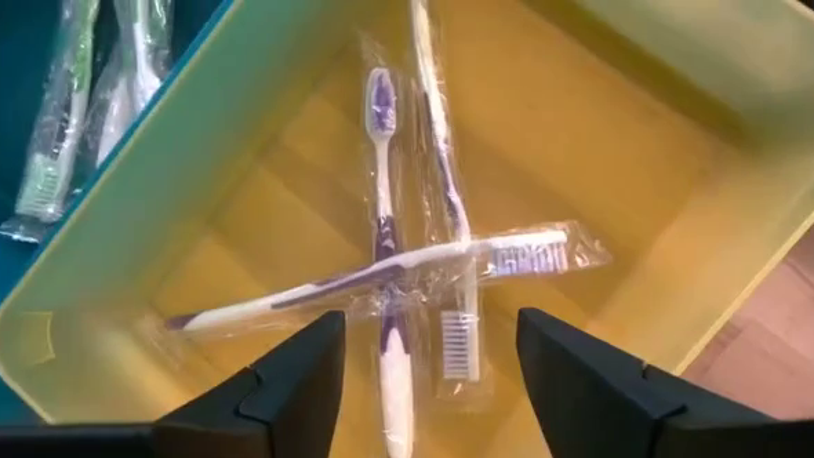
To reach the yellow bin at <71, 373>, the hand has to go left.
The fingertips would come level with the yellow bin at <71, 373> after a forward move of 0.047 meters.
The TCP, moving up or down in the tool frame to center on the yellow bin at <71, 373>, needs to go 0.050 meters down.
